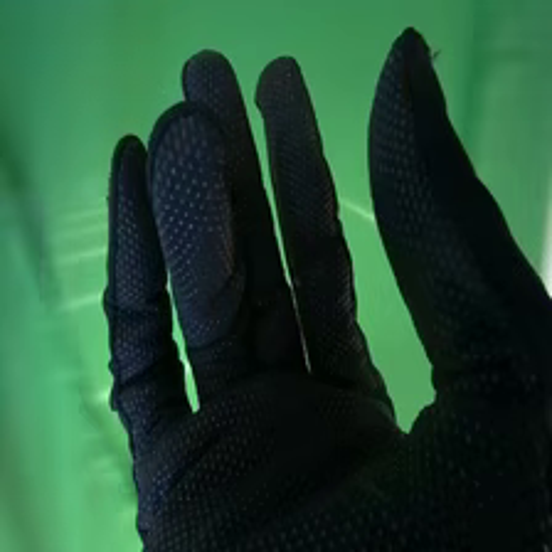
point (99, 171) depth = 72.2cm
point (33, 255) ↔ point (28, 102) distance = 21.5cm
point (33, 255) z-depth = 71.9cm
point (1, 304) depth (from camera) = 71.8cm
